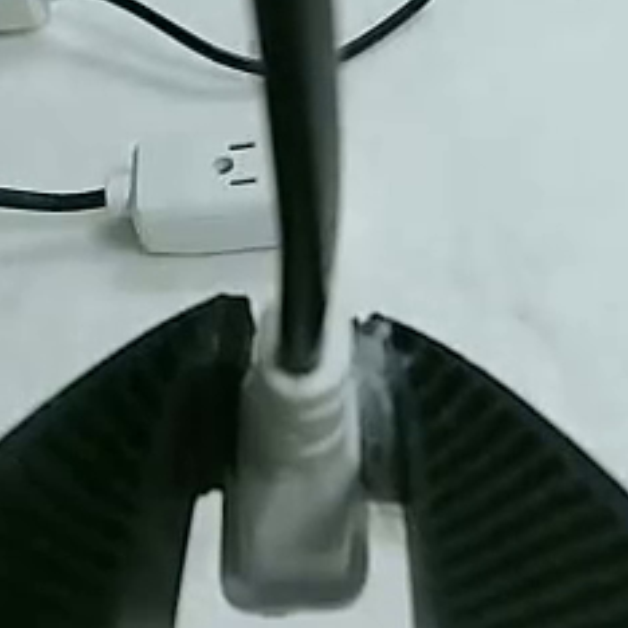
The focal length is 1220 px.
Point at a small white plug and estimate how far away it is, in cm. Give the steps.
Position in the image: (194, 194)
Opposite edges: (189, 136), (195, 254)
Size in pixels = √((195 - 189)² + (254 - 136)²) = 118 px
Real size ≈ 3.1 cm
Depth = focal length · real size / size in pixels = 1220 · 3.1 / 118 = 32.1 cm
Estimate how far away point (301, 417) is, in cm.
11.5
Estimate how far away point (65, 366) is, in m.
0.30
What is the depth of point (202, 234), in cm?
31.7
